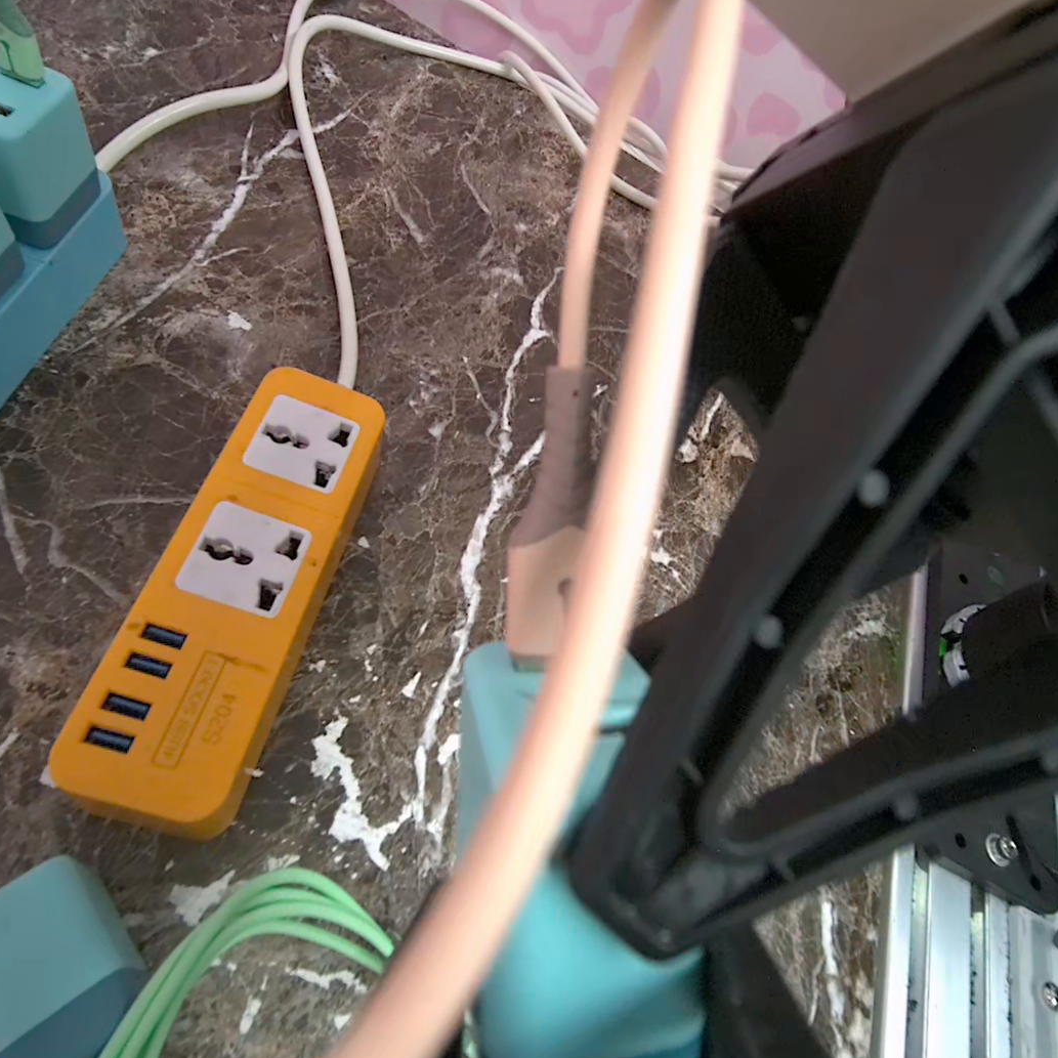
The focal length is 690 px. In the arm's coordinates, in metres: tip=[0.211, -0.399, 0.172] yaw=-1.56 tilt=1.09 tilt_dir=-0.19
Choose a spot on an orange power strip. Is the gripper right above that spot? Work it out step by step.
Orange power strip: at (223, 656)
Spot straight below the gripper: (580, 908)
Gap right in the picture ≈ -0.073 m
Gap up in the picture ≈ 0.078 m
Picture right, in the arm's axes = (cos(yaw), sin(yaw)) = (cos(-1.56), sin(-1.56)) = (0.011, -1.000)
Picture up, in the arm's axes = (-sin(yaw), cos(yaw)) = (1.000, 0.011)
Move = gap right × picture right + gap up × picture up = -0.073 × (0.011, -1.000) + 0.078 × (1.000, 0.011) = (0.077, 0.074) m
Goal = tip + move = (0.211, -0.399) + (0.077, 0.074) = (0.288, -0.325) m
Distance to move = √(0.077² + 0.074²) = 0.107 m
Lined up (within 0.02 m)? 0.107 ≥ 0.02, so no
